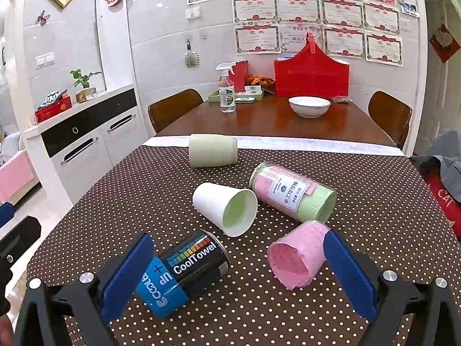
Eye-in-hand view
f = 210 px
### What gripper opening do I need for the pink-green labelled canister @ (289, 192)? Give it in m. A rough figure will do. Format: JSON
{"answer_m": 0.06}

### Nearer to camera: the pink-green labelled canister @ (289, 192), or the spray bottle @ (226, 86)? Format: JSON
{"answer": "pink-green labelled canister"}

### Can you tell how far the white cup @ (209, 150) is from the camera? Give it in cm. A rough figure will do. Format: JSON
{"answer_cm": 46}

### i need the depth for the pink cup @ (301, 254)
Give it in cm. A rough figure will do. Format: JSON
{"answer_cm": 22}

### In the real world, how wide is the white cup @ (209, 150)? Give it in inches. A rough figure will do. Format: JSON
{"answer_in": 3}

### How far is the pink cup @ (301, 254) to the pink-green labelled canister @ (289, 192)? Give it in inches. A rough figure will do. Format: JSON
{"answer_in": 4}

